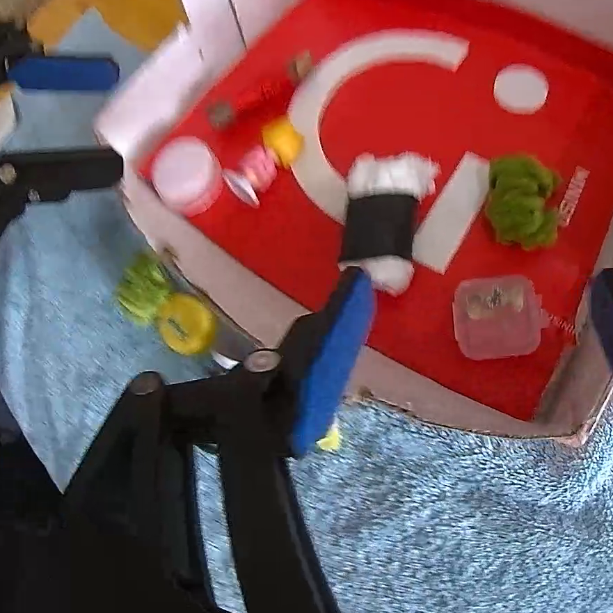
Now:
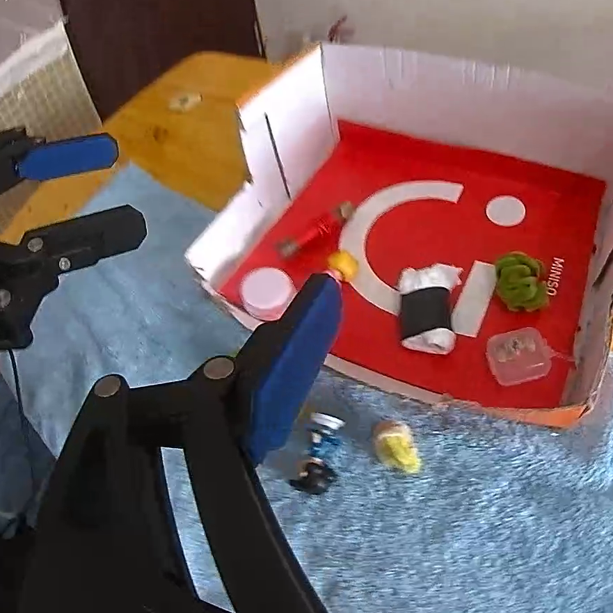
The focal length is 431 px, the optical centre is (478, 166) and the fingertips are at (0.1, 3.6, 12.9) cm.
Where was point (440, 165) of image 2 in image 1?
[444, 19]
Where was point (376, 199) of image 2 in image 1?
[347, 55]
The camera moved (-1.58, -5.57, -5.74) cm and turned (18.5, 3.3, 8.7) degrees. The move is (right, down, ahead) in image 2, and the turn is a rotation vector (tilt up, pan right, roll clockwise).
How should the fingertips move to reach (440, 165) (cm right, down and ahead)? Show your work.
Same point in image 1: (444, 19)
Lens distortion: too large to triangulate
Depth by eye: about 39.2 cm
Right of the camera = (x - centre x) * depth / focal length = (440 - 478) * 39.2 / 431 = -3.5 cm
Down from the camera = (y - centre y) * depth / focal length = (165 - 166) * 39.2 / 431 = -0.1 cm
Offset = (right, down, depth) - fingertips = (-3.5, -0.1, 39.2) - (0.1, 3.6, 12.9) = (-3.6, -3.7, 26.3) cm
Is that point where the fingertips would close? no
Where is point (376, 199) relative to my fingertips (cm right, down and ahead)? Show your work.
Same point in image 1: (347, 55)
Lens distortion: too large to triangulate
Depth by eye: about 36.2 cm
Right of the camera: about -8.8 cm
Down from the camera: about 2.9 cm
Offset = (right, down, depth) - fingertips = (-8.8, 2.9, 36.2) - (0.1, 3.6, 12.9) = (-8.9, -0.7, 23.3) cm
Is that point where the fingertips would close? no
